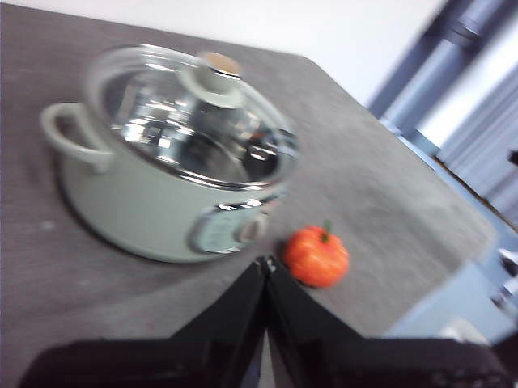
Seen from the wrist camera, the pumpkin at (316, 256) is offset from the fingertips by 0.065 m right.
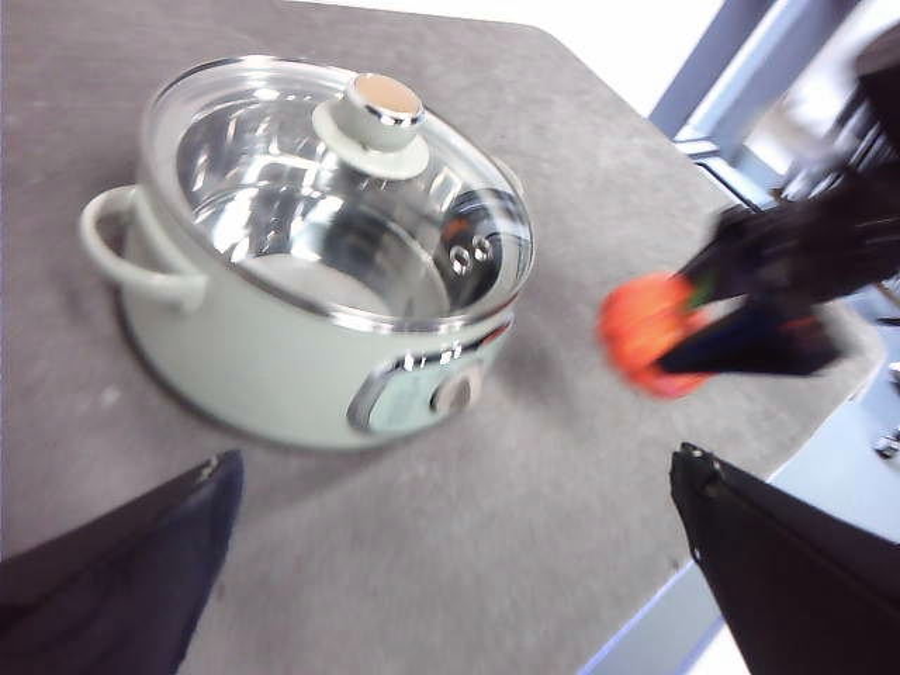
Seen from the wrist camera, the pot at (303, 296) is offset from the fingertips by 0.076 m left.
